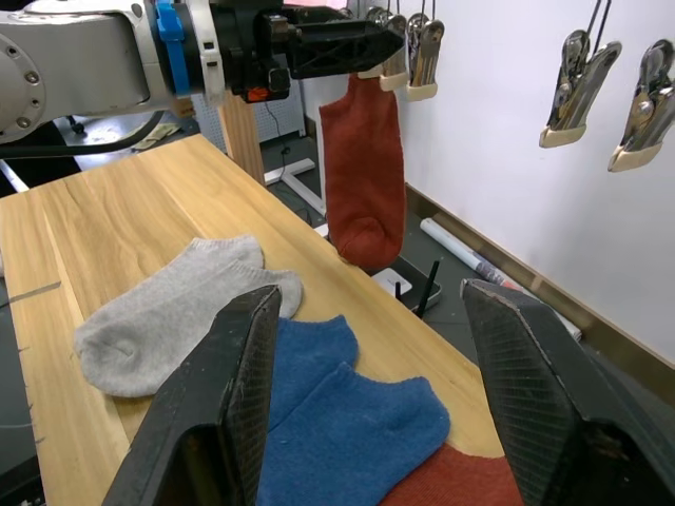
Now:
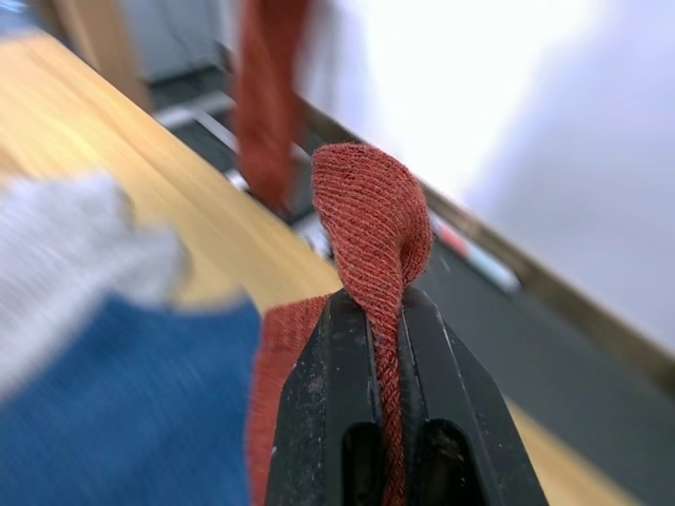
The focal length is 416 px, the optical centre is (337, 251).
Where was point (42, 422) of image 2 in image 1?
hidden
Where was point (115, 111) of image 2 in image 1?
[249, 190]
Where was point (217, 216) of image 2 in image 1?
[319, 264]
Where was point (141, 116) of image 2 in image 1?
[266, 194]
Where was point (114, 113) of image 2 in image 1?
[248, 192]
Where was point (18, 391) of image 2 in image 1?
hidden
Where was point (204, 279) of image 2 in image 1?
[312, 304]
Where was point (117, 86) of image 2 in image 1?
[245, 170]
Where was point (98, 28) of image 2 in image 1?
[238, 133]
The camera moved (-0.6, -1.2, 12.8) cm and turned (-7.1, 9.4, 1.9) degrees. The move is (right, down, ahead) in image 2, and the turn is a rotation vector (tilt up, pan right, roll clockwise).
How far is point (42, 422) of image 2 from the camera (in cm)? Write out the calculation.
Same point in image 1: hidden, so can't triangulate
Depth by eye ≈ 16.9 cm
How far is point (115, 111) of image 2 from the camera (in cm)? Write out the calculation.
Same point in image 1: (249, 190)
Lens distortion: small
Corrected for the turn = (249, 190) rotated by (7.1, -9.4, -1.9) degrees = (168, 136)
Shift in x = 168 - 115 = 53 px
Pixels from centre = 168 - 337 = -169 px
Depth = (focal length * move right - pixels from centre * move ahead) / shift = (416 * (-0.6) - (-169) * 12.8) / 53 = (-249.6 - (-2163.2)) / 53 = 1913.6 / 53 = 36.1 cm
